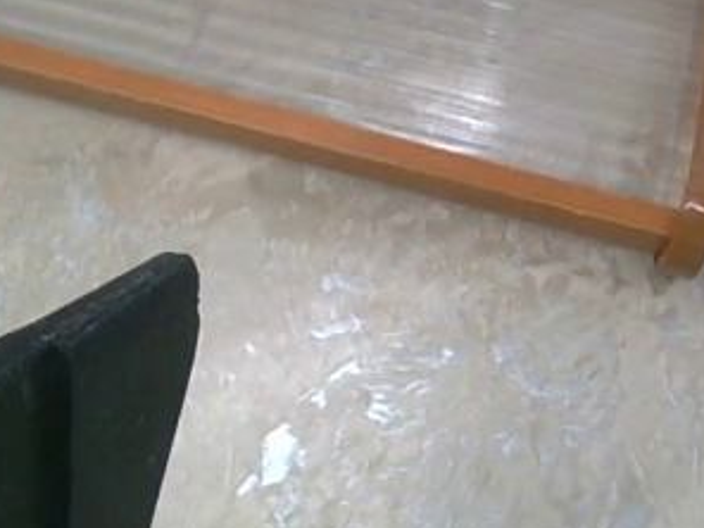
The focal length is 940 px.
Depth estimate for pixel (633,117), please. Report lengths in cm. 30.0cm, roughly.
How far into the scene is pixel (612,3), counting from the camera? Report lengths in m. Estimated at 0.317m.
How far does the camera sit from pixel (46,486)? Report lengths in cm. About 10.6cm.
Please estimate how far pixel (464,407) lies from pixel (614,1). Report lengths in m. Roughly 0.156m.
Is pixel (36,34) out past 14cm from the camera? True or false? true
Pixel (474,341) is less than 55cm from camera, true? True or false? true
